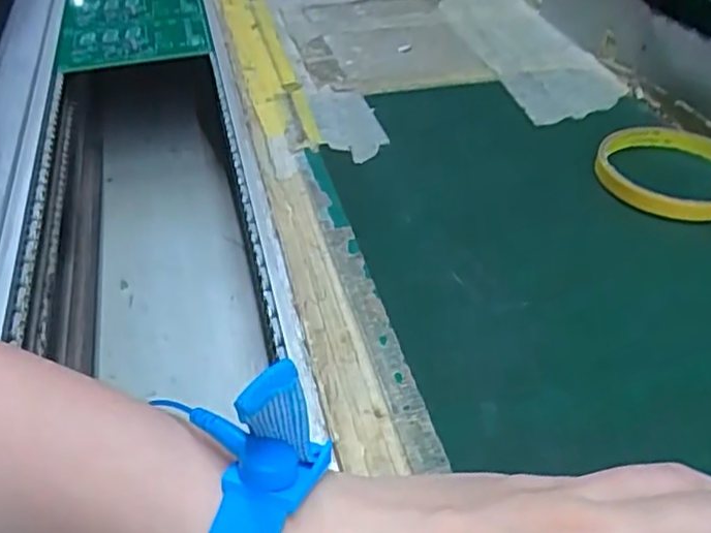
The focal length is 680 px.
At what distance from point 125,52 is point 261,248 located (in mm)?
312

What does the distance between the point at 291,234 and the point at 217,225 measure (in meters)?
0.238

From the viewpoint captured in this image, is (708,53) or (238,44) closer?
(708,53)

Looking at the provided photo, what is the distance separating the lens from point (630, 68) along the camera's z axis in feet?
1.544

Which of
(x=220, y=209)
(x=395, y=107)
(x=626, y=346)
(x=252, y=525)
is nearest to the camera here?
(x=252, y=525)

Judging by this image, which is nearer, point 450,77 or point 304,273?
point 304,273

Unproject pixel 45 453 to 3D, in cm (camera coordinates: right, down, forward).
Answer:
(-9.3, 5.7, 20.1)

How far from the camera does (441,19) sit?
569 millimetres

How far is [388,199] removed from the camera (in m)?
0.374

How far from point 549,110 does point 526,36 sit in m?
0.119

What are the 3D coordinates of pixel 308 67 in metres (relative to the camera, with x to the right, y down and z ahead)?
(-0.035, -0.149, 0.507)

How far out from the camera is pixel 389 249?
1.114ft

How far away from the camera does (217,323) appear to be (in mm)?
500

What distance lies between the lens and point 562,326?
1.015 feet

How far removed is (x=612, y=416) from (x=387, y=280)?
4.49 inches

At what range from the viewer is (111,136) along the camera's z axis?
0.660 metres

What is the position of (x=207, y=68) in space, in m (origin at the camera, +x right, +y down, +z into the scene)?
(-0.133, -0.177, 0.602)

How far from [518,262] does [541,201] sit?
0.060 metres

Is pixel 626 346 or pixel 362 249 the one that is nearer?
pixel 626 346

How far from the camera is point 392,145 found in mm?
428

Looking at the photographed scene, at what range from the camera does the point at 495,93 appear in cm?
47.4

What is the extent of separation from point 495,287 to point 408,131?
153mm

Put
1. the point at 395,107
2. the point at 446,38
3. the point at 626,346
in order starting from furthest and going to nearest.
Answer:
the point at 446,38, the point at 395,107, the point at 626,346
